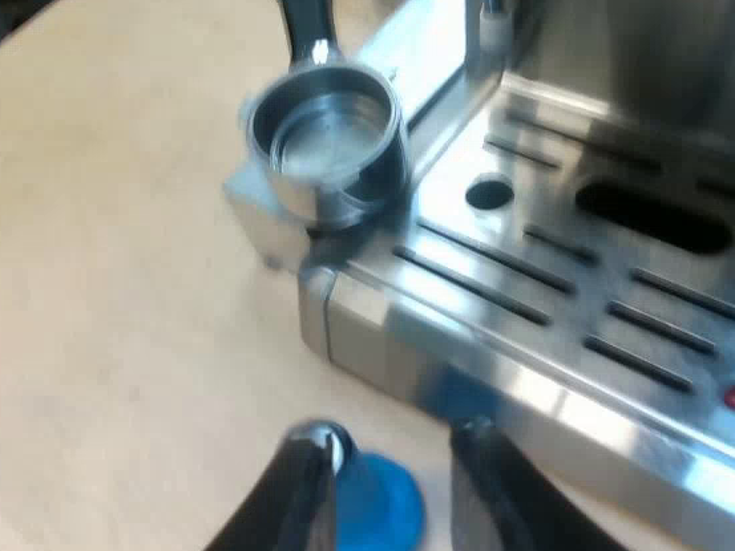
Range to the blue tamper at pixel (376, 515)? about 27.8cm
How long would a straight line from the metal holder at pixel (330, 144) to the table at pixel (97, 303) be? about 15.2cm
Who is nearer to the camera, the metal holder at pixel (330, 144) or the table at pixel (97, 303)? the metal holder
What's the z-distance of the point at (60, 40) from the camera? about 54.0cm
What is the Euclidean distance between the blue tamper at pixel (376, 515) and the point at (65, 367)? about 17.8cm
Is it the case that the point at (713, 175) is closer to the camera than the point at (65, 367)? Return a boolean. true
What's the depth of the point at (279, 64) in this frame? about 47.8cm
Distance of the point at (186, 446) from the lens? about 33.9cm
